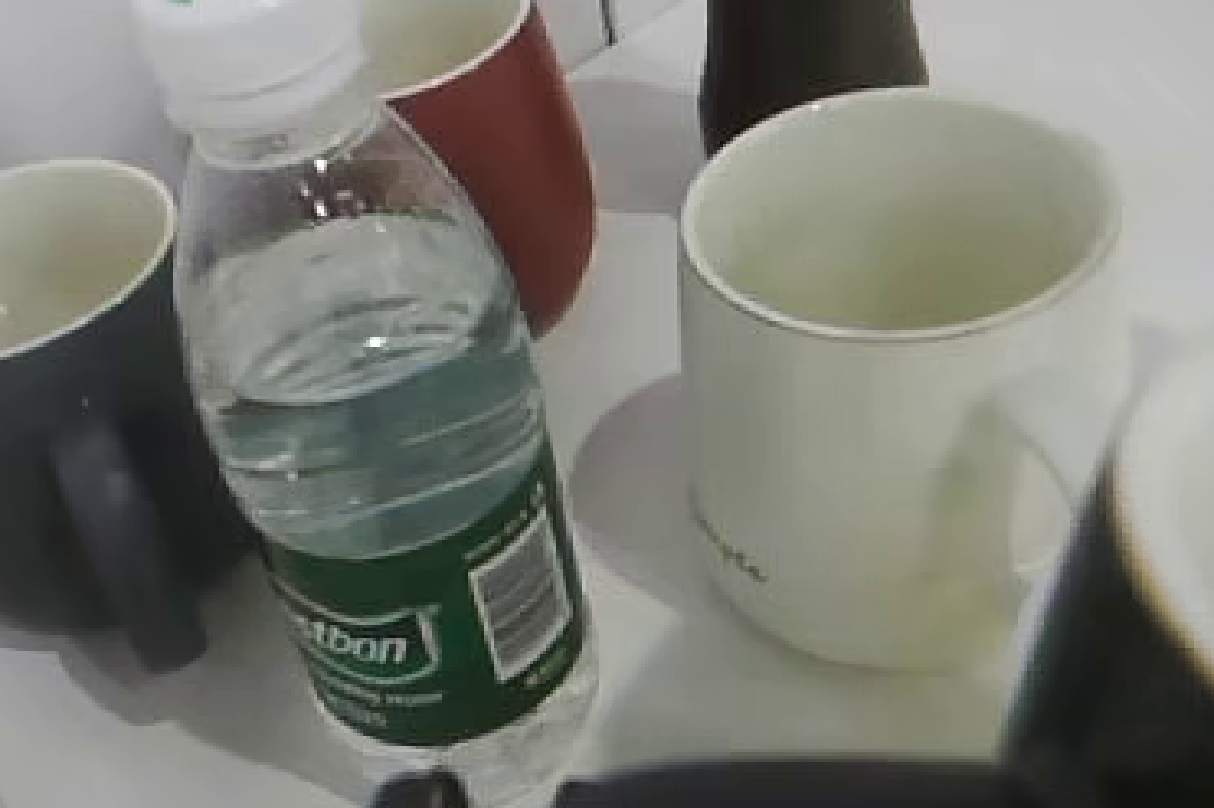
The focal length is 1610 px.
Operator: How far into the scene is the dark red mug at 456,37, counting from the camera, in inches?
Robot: 17.3
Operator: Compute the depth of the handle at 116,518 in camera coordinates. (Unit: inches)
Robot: 12.7
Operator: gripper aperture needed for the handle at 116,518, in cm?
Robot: 1.5
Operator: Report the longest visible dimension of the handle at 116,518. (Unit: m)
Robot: 0.055
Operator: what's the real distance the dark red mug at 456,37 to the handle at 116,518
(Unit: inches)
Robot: 7.3
